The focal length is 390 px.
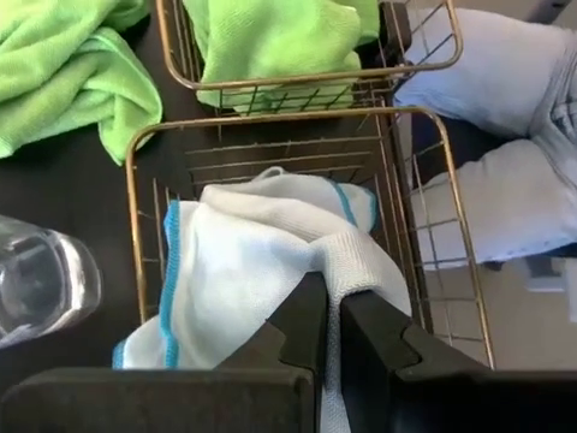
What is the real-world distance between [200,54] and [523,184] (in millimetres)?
579

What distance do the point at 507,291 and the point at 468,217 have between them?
823mm

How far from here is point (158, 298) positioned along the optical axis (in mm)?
347

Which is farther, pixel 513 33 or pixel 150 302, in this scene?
pixel 513 33

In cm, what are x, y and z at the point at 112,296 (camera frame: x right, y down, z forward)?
(-15.4, 7.0, 34.0)

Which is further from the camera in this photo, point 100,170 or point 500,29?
point 500,29

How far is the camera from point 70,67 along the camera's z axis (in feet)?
1.091

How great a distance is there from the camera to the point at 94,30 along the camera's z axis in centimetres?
33.2

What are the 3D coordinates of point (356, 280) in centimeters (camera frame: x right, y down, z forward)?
(1.6, 1.5, 9.2)

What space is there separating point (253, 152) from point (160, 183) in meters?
0.092

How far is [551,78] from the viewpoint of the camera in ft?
2.256

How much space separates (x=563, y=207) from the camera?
2.126 ft

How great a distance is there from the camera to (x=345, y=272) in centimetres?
9.5

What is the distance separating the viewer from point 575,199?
64.6 cm

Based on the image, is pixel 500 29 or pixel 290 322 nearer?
pixel 290 322

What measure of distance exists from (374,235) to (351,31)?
0.192 metres

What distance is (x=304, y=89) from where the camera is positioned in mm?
311
